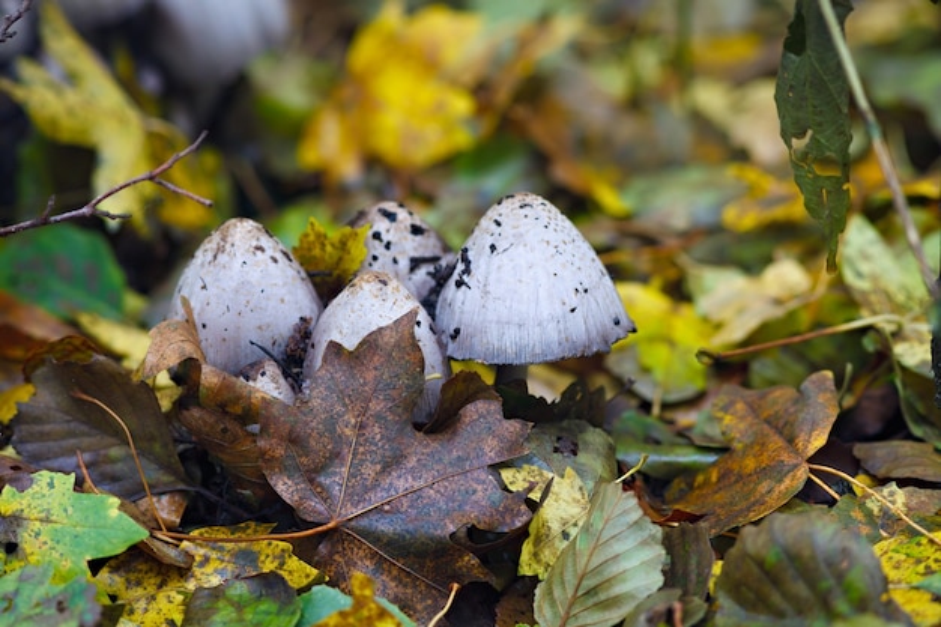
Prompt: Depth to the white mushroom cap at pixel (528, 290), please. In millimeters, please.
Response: 379 mm.

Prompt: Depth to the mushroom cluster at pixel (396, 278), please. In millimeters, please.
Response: 401 mm.

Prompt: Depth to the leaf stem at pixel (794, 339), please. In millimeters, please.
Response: 449 mm.

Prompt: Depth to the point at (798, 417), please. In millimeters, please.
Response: 391 mm.

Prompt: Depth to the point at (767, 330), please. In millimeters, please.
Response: 489 mm.

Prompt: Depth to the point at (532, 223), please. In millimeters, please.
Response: 389 mm.

